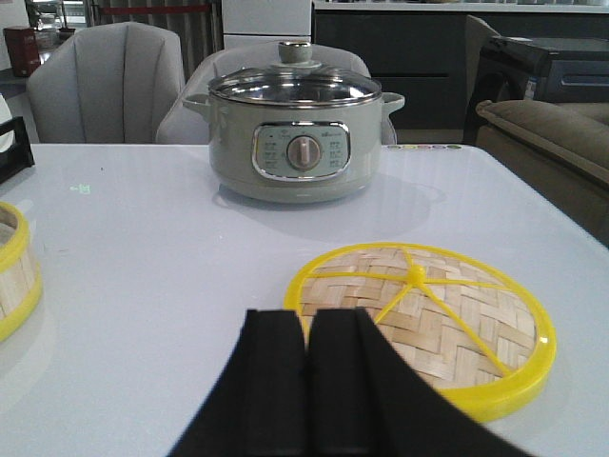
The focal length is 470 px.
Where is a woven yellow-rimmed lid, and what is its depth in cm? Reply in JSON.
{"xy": [463, 324], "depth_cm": 35.8}
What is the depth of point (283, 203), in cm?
64.3
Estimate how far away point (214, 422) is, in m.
0.07
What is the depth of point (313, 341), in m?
0.10
